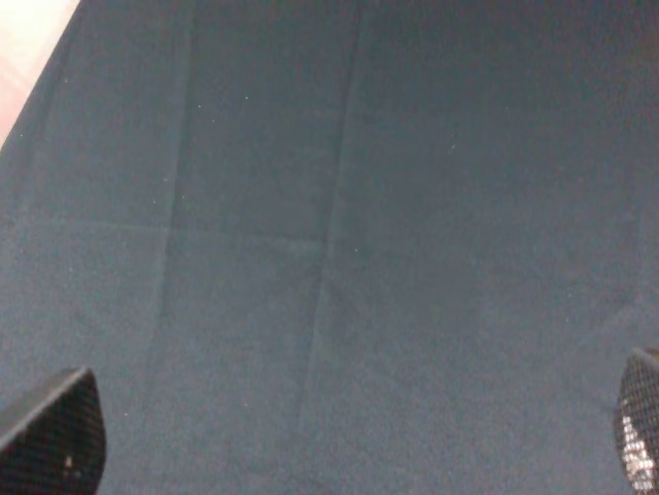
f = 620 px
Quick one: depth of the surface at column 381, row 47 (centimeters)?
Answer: 51.0
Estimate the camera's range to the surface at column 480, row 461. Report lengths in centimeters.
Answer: 34.6
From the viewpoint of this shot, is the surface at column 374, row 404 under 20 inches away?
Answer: Yep
